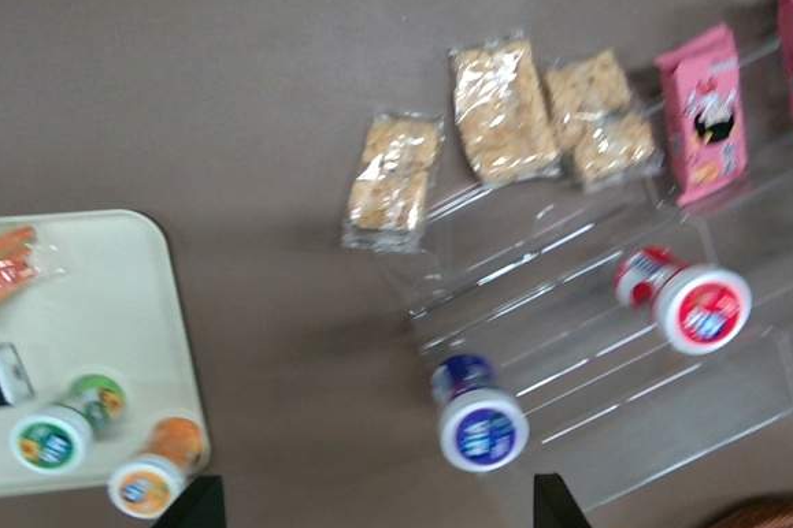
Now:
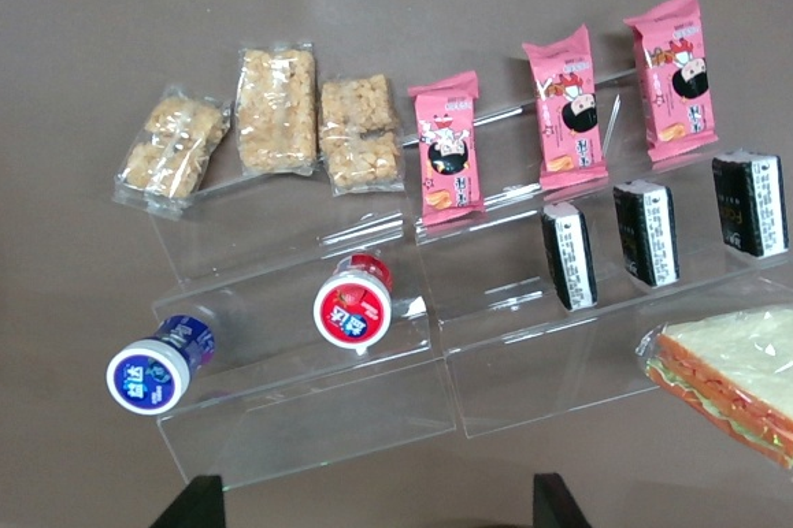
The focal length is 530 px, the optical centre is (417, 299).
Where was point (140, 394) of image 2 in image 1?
[484, 450]
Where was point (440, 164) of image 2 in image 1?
[708, 135]
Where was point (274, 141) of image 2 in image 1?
[511, 146]
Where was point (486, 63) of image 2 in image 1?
[707, 17]
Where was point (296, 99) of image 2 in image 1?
[528, 95]
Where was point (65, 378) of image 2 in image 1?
[287, 447]
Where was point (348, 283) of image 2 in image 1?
[704, 283]
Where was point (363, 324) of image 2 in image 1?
[721, 323]
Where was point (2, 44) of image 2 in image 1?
[185, 102]
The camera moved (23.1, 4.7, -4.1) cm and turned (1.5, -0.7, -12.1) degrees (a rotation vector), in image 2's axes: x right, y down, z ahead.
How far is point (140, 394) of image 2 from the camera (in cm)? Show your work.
Match in image 1: (484, 450)
Lens distortion: small
With the camera's turn undone = (484, 450) rotated by (-1.5, 0.7, 12.1) degrees = (456, 477)
Shift in x = 456 - 140 = 316 px
Pixels from centre = 456 - 417 = 39 px
Depth = (focal length * move right - pixels from centre * move ahead) / shift = (530 * 23.1 - 39 * (-4.1)) / 316 = (12243 - (-159.9)) / 316 = 12402.9 / 316 = 39.2 cm
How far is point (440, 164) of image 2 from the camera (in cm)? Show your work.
Match in image 1: (708, 135)
Lens distortion: small
With the camera's turn undone = (708, 135) rotated by (-1.5, 0.7, 12.1) degrees = (741, 214)
Shift in x = 741 - 440 = 301 px
Pixels from centre = 741 - 417 = 324 px
Depth = (focal length * move right - pixels from centre * move ahead) / shift = (530 * 23.1 - 324 * (-4.1)) / 301 = (12243 - (-1328.4)) / 301 = 13571.4 / 301 = 45.1 cm
